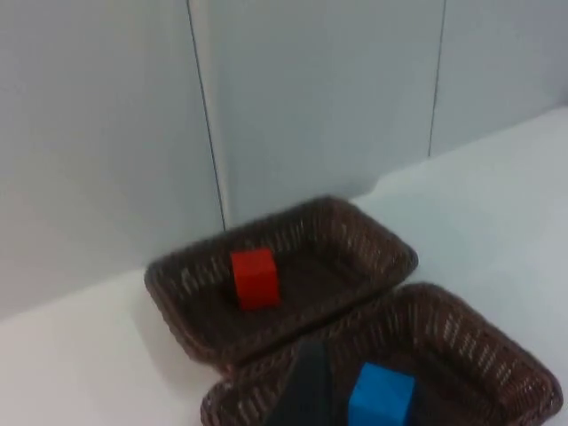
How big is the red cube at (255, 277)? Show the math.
True span: about 6.9 cm
Opposite edges: (251, 250), (260, 307)
Span in the image = sqrt((260 - 251)^2 + (307 - 250)^2) = 58 px
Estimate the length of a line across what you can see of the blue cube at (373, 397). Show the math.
True span: about 4.9 cm
Opposite edges: (353, 393), (408, 406)
Span in the image = sqrt((408 - 353)^2 + (406 - 393)^2) = 57 px
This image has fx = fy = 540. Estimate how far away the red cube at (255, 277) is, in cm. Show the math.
Distance = focal length * true span / span in the image = 540 * 6.9 / 58 = 64.2 cm
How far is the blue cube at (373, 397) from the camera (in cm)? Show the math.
Distance = focal length * true span / span in the image = 540 * 4.9 / 57 = 46.4 cm
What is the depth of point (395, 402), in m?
0.49
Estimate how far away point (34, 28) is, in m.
0.55
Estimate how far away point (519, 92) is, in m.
1.01
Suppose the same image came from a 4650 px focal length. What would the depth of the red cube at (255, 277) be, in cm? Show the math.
Distance = focal length * true span / span in the image = 4650 * 6.9 / 58 = 553.2 cm
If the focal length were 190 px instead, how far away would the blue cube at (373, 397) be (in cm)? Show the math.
Distance = focal length * true span / span in the image = 190 * 4.9 / 57 = 16.3 cm
